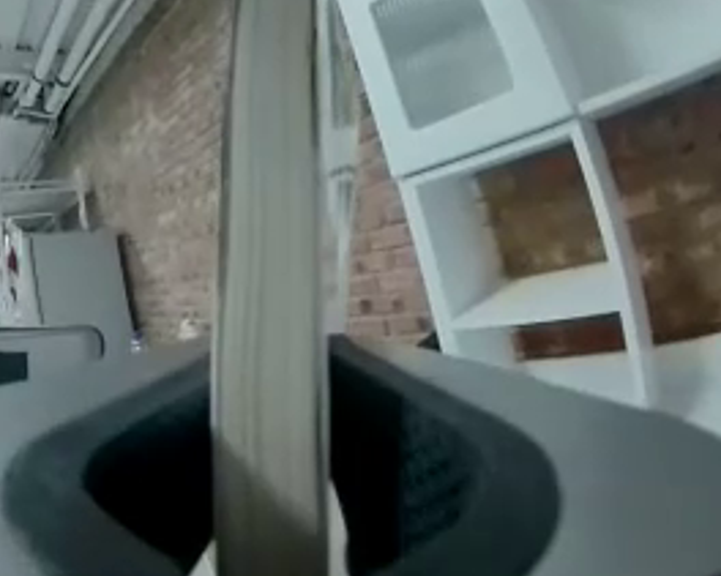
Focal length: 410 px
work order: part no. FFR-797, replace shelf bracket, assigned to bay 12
Q: Is the distance from the camera to the book at (x=274, y=342) greater than the distance to the spot at (x=47, y=77)? Reply YES or NO.
A: NO.
Q: How far away from the viewer does the spot at (x=282, y=470) sit?
A: 0.08 meters.
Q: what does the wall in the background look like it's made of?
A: brick
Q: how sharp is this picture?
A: it's pretty soft and blurry, without much fine detail.
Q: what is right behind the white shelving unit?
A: the reddish wall
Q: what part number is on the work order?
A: the part number is FFR-797.
